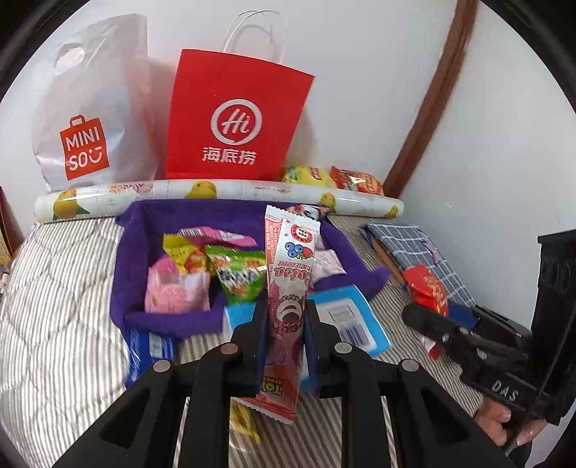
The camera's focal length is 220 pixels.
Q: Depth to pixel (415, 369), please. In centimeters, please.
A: 6.2 cm
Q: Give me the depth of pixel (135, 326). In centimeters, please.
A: 15.9 cm
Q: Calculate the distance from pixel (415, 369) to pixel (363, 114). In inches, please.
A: 24.7 in
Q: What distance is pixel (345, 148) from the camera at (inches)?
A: 22.3 in
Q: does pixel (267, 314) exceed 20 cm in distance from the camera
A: No
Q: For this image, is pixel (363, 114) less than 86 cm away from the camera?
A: Yes
